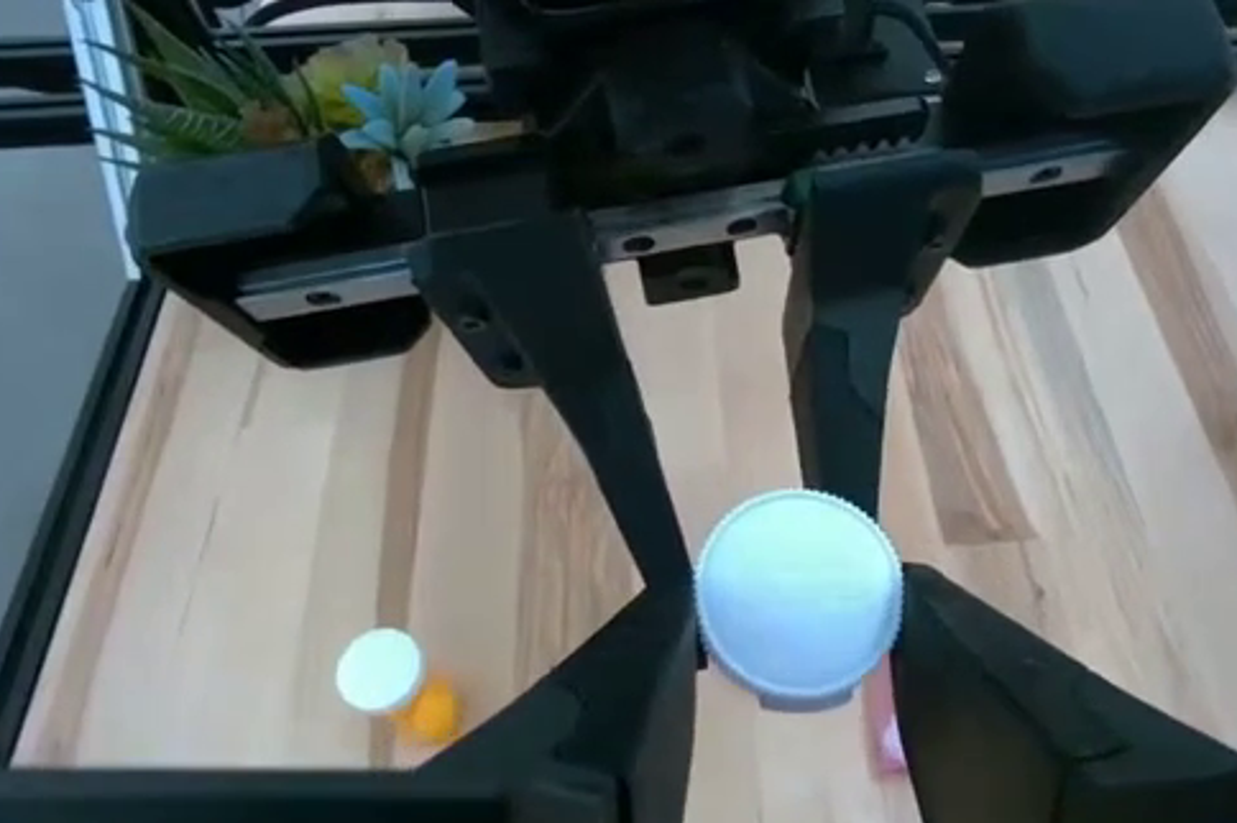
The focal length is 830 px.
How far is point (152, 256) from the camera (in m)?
0.130
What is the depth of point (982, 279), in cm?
42.2
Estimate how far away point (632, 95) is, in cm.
13.8
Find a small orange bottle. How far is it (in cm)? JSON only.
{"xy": [387, 688], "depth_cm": 25.8}
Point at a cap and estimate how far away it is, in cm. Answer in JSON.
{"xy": [796, 578], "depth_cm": 10.2}
